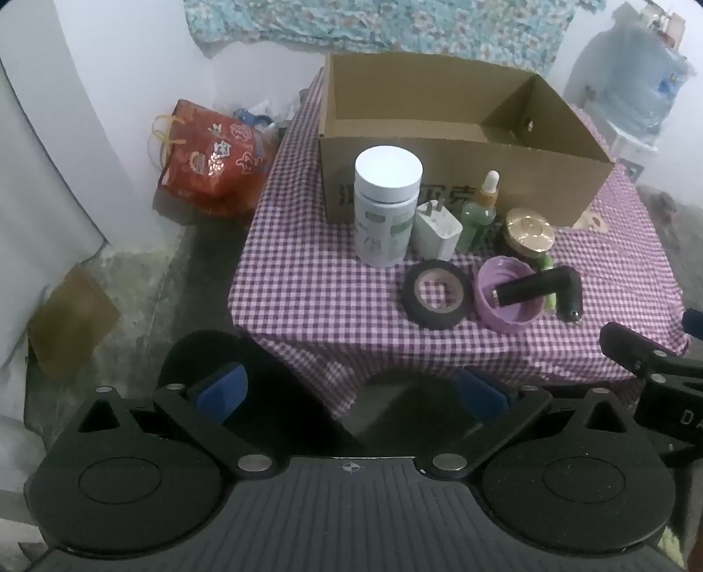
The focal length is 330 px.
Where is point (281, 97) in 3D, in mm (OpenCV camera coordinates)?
(-261, -707, 1043)

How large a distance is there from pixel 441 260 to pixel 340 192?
0.11 meters

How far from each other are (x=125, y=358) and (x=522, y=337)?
92.9cm

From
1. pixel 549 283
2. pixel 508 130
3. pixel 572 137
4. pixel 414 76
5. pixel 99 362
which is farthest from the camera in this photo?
pixel 99 362

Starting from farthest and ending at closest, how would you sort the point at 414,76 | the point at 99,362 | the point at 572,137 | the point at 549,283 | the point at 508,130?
the point at 99,362 → the point at 508,130 → the point at 414,76 → the point at 572,137 → the point at 549,283

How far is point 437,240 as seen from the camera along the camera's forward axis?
0.908 feet

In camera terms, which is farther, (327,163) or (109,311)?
(109,311)

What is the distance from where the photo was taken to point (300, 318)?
0.930ft

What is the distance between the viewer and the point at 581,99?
2.810ft

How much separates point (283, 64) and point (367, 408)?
3.610ft

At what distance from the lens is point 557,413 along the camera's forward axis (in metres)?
0.07

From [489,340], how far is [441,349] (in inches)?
1.83

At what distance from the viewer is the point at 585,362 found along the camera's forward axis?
26.2 cm

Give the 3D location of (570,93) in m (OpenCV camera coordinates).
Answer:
(0.814, -0.733, 0.855)

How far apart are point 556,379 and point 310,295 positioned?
264 millimetres

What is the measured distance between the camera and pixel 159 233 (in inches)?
33.59

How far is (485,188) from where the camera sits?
9.96 inches

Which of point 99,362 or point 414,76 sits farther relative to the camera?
point 99,362

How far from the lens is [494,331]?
0.28m

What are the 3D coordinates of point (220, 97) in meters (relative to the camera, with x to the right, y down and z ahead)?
(-0.501, -0.736, 1.025)

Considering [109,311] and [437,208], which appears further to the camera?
[109,311]

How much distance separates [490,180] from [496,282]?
0.10 m

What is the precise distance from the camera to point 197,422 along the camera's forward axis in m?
0.07
